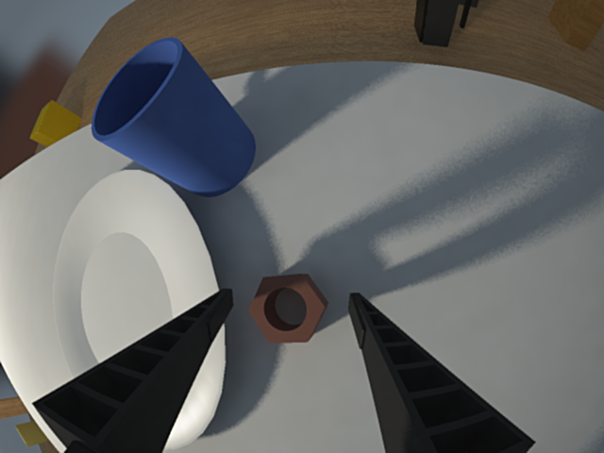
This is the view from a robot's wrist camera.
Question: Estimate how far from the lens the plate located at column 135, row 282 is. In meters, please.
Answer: From where the picture was taken, the plate located at column 135, row 282 is about 0.182 m away.

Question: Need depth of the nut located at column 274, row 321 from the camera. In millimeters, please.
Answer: In this image, the depth of the nut located at column 274, row 321 is roughly 143 mm.

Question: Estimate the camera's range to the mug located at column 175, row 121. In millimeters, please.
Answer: The mug located at column 175, row 121 is at a depth of 104 mm.

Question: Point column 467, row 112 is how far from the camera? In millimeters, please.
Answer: From where the picture was taken, point column 467, row 112 is about 152 mm away.

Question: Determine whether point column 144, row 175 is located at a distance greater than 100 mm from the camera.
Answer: Yes

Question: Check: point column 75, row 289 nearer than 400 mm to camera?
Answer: Yes

